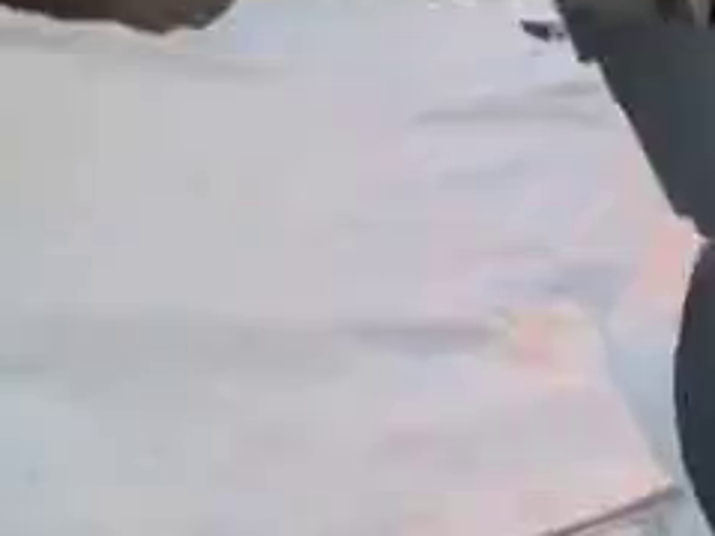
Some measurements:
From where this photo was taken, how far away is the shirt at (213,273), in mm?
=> approximately 356 mm
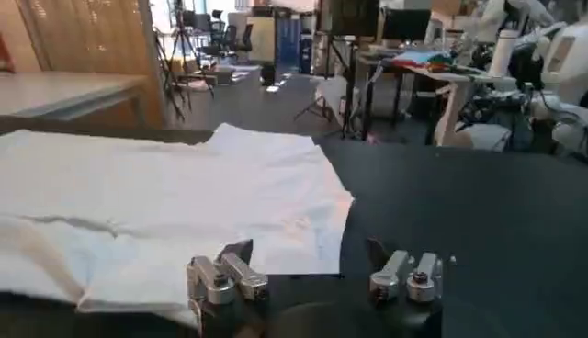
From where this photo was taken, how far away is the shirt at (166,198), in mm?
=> approximately 380 mm
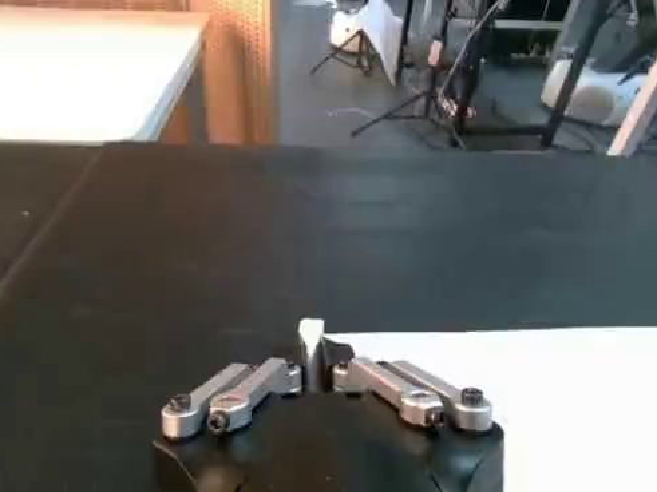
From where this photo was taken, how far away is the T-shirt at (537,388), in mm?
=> approximately 229 mm
